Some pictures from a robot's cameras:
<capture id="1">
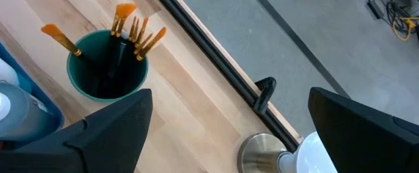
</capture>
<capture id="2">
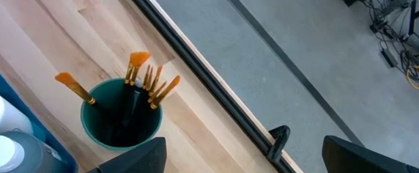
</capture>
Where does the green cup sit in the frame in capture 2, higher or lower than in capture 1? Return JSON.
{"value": "lower"}
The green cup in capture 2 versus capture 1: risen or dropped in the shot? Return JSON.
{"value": "dropped"}
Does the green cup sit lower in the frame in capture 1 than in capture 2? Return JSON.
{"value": "no"}
